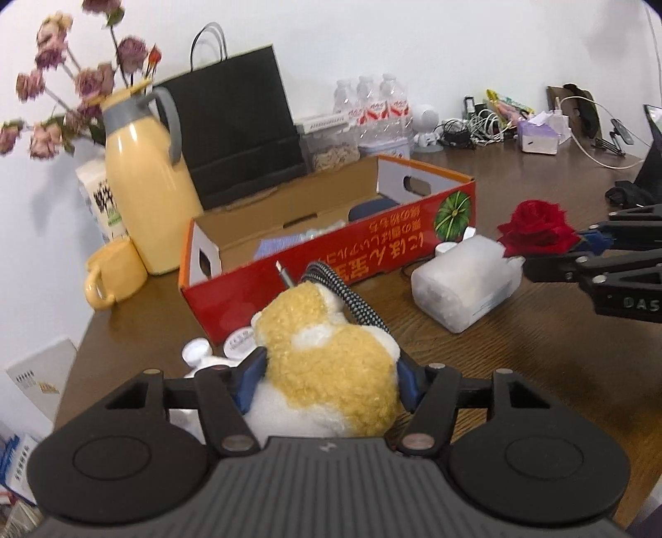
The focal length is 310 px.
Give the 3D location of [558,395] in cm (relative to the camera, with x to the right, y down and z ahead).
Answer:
(15.7, 8.1, 15.7)

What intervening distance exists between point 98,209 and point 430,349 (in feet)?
1.860

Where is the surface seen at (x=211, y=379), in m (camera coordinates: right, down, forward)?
(-0.038, 0.033, 0.091)

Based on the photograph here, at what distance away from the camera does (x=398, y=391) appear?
0.114 m

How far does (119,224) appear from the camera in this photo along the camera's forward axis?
0.468 metres

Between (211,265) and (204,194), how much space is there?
0.852 ft

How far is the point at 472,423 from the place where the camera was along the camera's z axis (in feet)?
0.532

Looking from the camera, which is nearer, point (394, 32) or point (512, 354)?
point (512, 354)

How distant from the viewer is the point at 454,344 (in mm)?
222

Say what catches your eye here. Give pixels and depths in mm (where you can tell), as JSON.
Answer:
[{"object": "long red cardboard box", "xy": [331, 253], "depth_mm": 280}, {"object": "coiled black-and-white braided cable", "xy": [352, 298]}, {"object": "white translucent plastic pack", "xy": [466, 284], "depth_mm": 219}, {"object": "fluffy yellow-and-white plush toy", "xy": [331, 368], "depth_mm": 112}]

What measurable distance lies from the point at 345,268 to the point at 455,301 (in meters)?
0.113

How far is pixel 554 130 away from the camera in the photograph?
1.810 ft

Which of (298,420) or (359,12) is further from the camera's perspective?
(359,12)

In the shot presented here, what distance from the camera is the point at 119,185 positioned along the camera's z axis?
14.97 inches

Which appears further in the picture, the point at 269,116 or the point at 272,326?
the point at 269,116

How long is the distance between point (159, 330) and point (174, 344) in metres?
0.048

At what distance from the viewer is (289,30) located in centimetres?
54.7

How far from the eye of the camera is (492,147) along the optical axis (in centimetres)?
69.7
